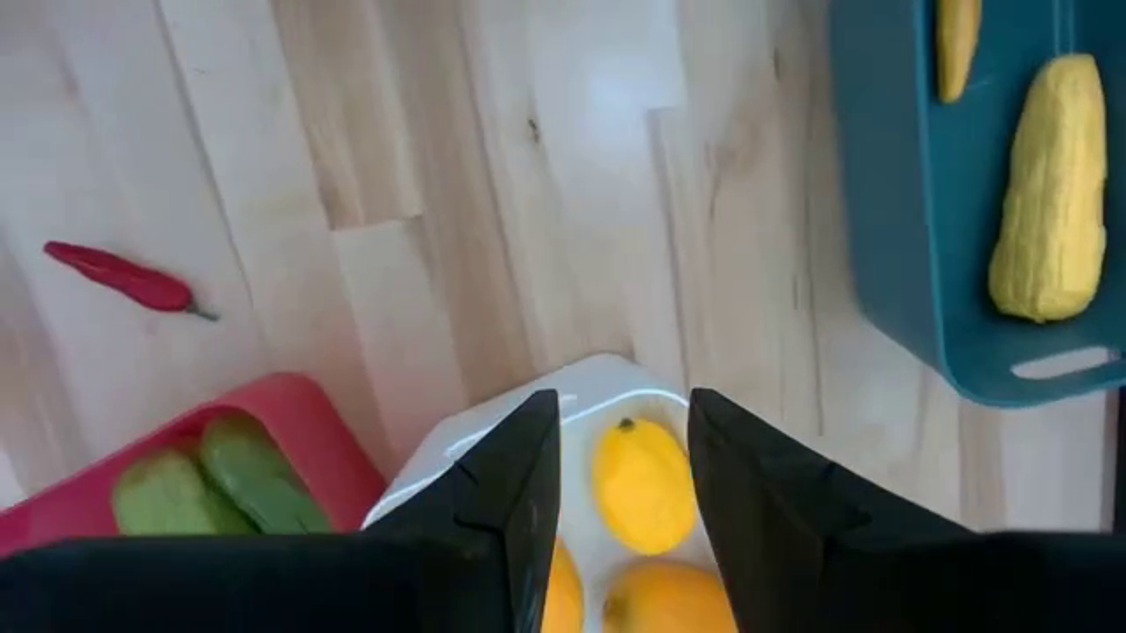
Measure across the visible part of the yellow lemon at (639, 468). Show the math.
True span ≈ 6.6 cm
Endpoints: (629, 418), (656, 553)
Apparent span = √((656 - 629)² + (553 - 418)²) = 138 px
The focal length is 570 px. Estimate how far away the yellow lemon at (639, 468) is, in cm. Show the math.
Depth = focal length × true span / apparent span = 570 × 6.6 / 138 = 27.3 cm
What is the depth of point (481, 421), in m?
0.257
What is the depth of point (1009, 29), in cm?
26.9
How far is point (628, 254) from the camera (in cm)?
28.0
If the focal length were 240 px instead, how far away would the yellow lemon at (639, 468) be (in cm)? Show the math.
Depth = focal length × true span / apparent span = 240 × 6.6 / 138 = 11.5 cm
